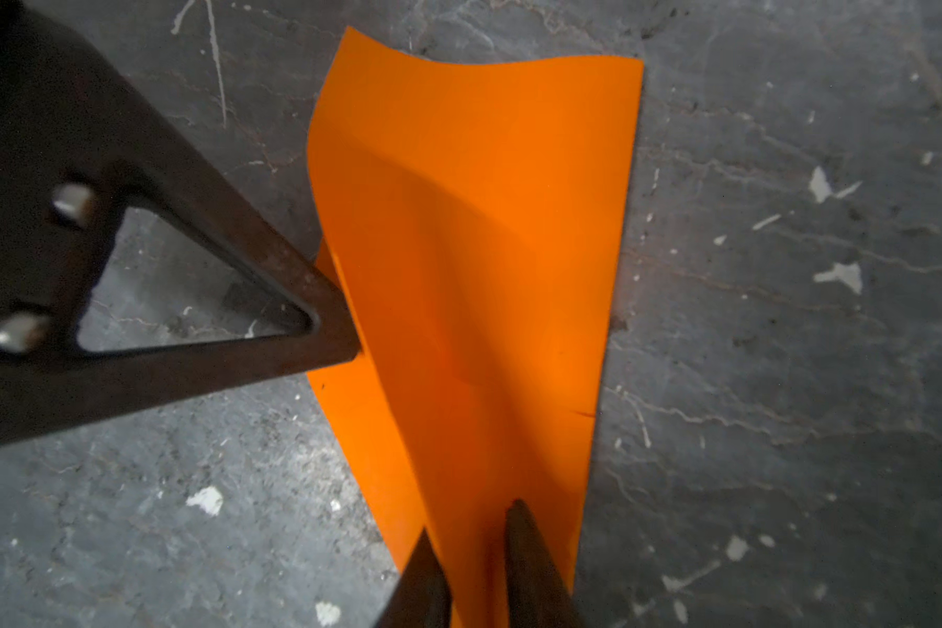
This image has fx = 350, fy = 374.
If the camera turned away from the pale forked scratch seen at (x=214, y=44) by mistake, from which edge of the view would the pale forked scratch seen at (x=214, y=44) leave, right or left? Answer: left
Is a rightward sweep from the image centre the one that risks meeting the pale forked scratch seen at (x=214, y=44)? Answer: no
